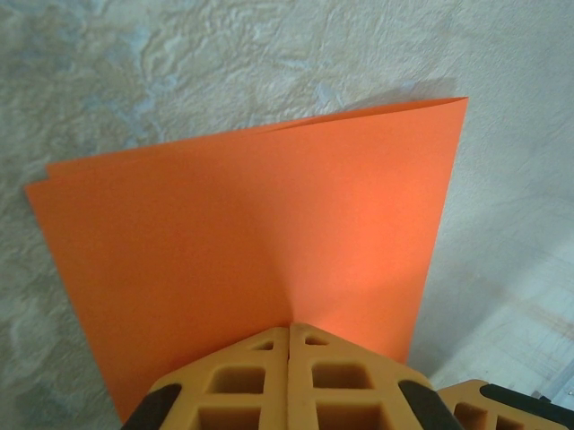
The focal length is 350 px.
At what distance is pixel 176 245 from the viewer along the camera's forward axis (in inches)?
2.48

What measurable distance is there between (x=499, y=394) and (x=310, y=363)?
4.00 inches

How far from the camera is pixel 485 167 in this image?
0.124 metres

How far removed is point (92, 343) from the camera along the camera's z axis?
61mm

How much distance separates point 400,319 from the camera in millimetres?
128

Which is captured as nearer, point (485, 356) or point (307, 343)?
point (307, 343)

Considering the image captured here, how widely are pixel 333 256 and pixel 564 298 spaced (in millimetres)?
315

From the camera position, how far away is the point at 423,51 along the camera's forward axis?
84 millimetres

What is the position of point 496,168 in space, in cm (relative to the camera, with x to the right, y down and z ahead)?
(7.9, -1.6, 12.9)

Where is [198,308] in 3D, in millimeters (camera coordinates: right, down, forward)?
(-17, 20, 72)

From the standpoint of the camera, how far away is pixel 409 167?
0.313 feet

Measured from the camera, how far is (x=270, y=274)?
0.080 m

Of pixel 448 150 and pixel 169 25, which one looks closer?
pixel 169 25

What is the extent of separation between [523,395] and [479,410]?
1.7 cm

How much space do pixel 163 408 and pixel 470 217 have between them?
0.122 metres

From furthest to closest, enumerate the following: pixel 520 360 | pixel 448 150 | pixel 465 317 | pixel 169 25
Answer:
pixel 520 360 → pixel 465 317 → pixel 448 150 → pixel 169 25

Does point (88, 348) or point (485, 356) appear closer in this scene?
point (88, 348)

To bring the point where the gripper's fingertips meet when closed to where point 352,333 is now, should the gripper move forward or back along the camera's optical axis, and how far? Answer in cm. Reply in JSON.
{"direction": "forward", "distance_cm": 1.8}

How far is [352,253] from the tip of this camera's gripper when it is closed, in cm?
2.9

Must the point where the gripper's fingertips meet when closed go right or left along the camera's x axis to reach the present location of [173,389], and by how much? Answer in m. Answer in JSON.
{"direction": "left", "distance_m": 0.021}

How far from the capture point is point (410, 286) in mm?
122

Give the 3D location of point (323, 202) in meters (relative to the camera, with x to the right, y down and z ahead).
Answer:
(0.009, -0.002, 0.081)

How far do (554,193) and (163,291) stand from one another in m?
0.200

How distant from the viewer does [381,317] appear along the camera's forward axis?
0.390ft

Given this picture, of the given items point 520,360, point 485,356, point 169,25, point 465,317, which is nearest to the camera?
point 169,25

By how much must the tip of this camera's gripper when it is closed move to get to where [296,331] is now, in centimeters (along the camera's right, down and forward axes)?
(0.2, -0.5, -0.8)
